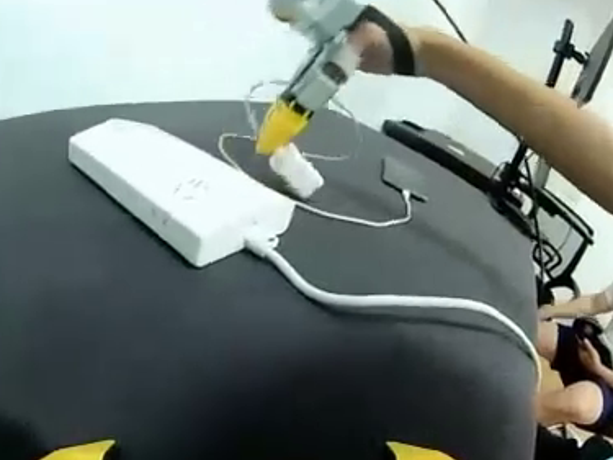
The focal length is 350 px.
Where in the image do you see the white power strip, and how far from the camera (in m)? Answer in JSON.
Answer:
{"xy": [180, 190], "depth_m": 0.224}

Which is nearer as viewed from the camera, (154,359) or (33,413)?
(33,413)

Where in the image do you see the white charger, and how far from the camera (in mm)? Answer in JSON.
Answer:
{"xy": [299, 177], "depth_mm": 334}

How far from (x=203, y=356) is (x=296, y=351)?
2.04 inches

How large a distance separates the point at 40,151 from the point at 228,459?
352mm

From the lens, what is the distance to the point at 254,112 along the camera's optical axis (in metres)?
0.668

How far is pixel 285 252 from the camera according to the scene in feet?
0.845

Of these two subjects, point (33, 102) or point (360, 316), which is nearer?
point (360, 316)

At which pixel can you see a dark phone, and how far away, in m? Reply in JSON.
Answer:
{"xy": [402, 174], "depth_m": 0.615}

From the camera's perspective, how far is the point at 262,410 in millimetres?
140

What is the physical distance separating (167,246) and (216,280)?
4.4 centimetres

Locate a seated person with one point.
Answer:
[605, 342]

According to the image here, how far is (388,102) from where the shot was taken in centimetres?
136.9

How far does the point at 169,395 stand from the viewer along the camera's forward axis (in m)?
0.128

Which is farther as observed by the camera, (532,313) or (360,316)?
(532,313)

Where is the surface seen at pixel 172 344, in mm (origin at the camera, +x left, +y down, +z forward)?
(65, 55, 152)

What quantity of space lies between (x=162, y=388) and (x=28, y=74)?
1.652ft

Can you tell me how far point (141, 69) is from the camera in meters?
0.509

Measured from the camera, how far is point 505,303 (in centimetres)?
34.4

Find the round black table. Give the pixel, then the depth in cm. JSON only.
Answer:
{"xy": [41, 310], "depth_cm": 13.6}

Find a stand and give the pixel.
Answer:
[589,64]

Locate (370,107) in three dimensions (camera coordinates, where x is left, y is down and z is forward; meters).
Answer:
(-0.259, -0.482, 1.280)

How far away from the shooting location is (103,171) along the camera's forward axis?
0.787 feet
